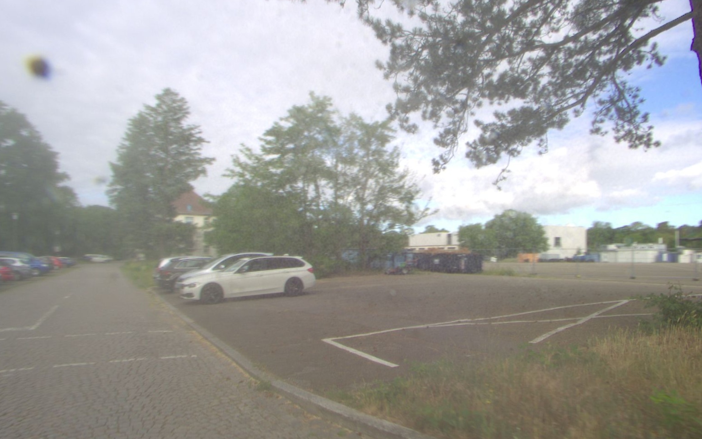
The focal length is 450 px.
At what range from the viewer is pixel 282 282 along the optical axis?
15.8 metres

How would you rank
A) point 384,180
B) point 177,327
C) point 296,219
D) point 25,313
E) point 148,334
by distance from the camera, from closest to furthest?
point 148,334 → point 177,327 → point 25,313 → point 296,219 → point 384,180

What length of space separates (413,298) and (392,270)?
15346 millimetres

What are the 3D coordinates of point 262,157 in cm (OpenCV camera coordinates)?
(-520, -349, 2725)

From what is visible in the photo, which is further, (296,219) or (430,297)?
(296,219)

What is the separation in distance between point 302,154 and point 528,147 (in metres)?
15.7

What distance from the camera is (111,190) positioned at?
8196 centimetres

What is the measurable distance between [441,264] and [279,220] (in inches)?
673

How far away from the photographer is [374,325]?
9.32m

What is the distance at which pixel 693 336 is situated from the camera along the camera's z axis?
6.25 meters

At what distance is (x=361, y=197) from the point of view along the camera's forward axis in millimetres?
29054

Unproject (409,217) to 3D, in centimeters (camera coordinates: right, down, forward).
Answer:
(395, -11, 3004)

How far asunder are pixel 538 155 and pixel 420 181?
18.5 m

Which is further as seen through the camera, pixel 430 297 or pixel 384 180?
pixel 384 180

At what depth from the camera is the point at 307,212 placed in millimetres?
24382

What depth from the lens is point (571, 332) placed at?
778cm

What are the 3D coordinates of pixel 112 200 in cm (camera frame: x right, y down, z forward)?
(-4227, -305, 8283)

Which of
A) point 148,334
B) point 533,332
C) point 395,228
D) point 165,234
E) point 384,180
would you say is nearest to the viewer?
point 533,332

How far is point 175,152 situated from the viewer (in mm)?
80878

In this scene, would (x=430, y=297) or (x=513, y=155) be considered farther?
(x=430, y=297)

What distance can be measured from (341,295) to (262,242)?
1008cm

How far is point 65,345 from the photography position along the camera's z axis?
7888 millimetres

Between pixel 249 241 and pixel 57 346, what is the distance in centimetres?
1675
